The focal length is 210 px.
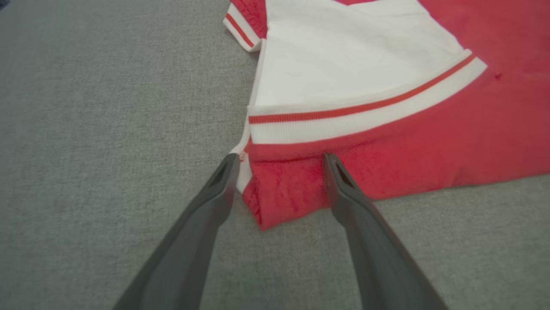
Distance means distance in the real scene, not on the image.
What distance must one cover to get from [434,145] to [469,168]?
23 mm

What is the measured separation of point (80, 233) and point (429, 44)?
0.771 feet

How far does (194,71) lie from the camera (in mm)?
144

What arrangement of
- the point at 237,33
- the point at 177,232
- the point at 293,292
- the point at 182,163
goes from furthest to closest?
1. the point at 237,33
2. the point at 182,163
3. the point at 293,292
4. the point at 177,232

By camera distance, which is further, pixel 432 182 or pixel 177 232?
pixel 432 182

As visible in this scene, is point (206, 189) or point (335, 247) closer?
point (206, 189)

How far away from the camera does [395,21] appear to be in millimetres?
142

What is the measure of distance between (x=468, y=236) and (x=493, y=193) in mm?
32

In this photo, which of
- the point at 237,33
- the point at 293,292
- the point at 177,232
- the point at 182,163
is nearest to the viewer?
the point at 177,232

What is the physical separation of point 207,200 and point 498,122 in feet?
0.586

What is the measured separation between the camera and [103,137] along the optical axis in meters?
0.123

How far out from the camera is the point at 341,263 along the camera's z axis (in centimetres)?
10.0

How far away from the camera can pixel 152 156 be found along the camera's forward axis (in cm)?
11.8

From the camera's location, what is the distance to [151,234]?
0.335ft

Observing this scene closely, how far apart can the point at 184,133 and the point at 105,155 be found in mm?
46

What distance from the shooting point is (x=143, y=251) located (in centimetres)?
9.9

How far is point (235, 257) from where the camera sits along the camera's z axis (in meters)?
0.100

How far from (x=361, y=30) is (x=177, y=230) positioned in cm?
15.4

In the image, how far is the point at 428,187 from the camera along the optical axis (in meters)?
0.112

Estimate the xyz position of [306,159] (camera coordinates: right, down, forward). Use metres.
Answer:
(0.017, 0.006, 0.114)

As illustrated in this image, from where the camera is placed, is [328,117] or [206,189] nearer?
[206,189]

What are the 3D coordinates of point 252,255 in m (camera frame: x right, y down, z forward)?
(-0.010, 0.052, 0.100)

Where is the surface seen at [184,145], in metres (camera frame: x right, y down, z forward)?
(-0.052, -0.002, 0.121)
